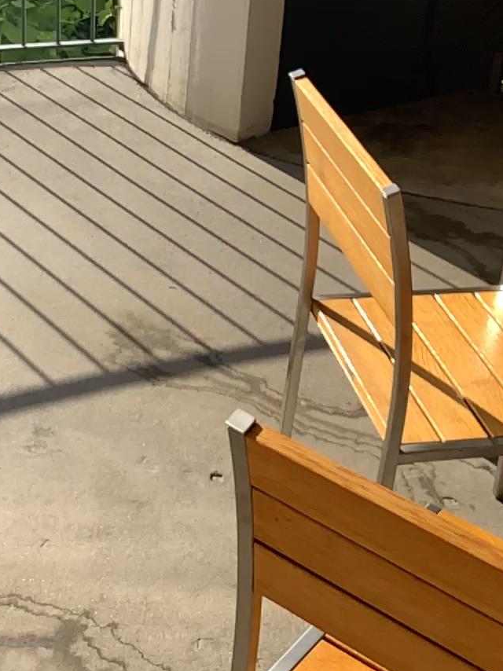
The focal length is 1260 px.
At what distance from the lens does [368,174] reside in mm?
1979

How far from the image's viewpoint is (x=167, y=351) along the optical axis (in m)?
2.82

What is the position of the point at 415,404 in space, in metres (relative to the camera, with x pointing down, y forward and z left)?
(0.10, 1.91, -0.24)

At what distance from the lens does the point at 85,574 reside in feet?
7.11

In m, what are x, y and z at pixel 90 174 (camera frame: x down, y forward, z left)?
(-0.46, 3.57, 0.46)

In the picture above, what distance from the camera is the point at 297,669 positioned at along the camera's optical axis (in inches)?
58.2

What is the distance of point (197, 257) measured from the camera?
3199mm

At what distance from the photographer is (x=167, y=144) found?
3.79 m

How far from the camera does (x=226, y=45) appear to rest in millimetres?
3785

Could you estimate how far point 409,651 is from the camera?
1.14 meters

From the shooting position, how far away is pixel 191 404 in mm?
2651

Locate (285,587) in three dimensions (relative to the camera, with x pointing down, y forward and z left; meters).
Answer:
(0.23, 1.21, -0.03)
